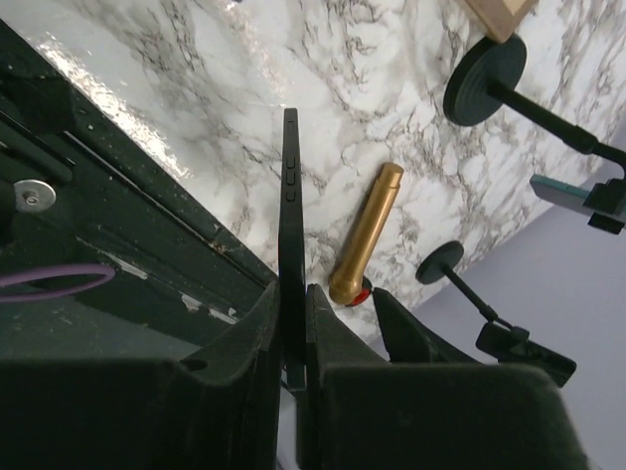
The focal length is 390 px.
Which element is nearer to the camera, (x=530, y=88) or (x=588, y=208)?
(x=588, y=208)

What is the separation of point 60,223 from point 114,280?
0.091 metres

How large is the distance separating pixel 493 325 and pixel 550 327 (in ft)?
0.911

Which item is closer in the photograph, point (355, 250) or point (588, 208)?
point (588, 208)

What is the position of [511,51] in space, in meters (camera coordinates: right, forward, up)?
(0.220, 0.430, 0.204)

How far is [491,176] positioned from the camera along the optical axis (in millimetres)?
651

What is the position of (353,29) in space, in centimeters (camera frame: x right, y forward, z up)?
(3.4, 33.1, 17.5)

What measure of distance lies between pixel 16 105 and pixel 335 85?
24.7 cm

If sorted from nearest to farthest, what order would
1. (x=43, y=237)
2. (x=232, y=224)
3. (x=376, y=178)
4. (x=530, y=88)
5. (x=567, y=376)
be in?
1. (x=43, y=237)
2. (x=232, y=224)
3. (x=376, y=178)
4. (x=530, y=88)
5. (x=567, y=376)

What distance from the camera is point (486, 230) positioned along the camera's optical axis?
808 mm

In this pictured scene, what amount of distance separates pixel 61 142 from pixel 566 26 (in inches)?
22.27

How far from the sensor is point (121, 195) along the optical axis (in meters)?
0.329

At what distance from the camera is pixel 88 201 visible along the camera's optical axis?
0.316 meters

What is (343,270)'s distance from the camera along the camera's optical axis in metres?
0.564

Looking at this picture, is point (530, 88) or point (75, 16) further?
point (530, 88)

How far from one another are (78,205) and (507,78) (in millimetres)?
472

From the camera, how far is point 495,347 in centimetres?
66.7

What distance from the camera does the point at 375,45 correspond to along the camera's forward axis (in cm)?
35.3

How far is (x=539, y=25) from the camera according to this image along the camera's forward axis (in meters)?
0.449

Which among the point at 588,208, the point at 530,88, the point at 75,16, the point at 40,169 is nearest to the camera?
the point at 75,16

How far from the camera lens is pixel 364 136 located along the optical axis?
428mm

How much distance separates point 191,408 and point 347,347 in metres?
0.051

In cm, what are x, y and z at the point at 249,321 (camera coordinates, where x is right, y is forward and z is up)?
(-1.6, 9.8, -2.2)
